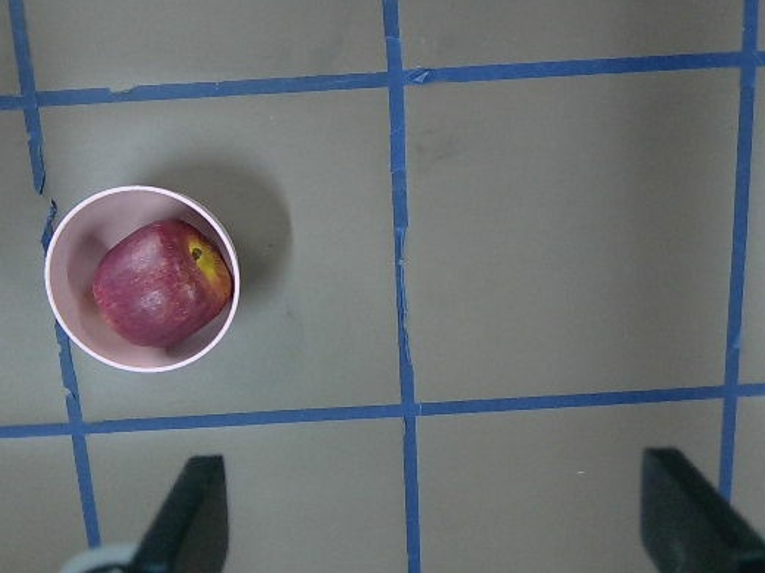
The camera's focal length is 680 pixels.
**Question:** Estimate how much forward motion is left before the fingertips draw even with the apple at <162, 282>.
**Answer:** About 259 mm

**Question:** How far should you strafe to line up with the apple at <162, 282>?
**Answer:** Left 148 mm

